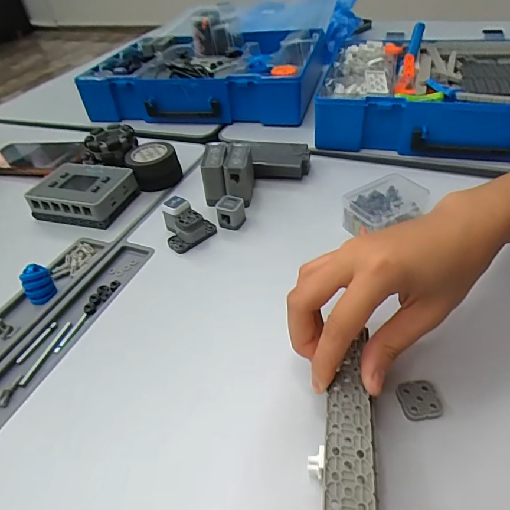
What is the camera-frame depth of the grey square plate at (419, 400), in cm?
26.8
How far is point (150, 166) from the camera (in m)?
0.485
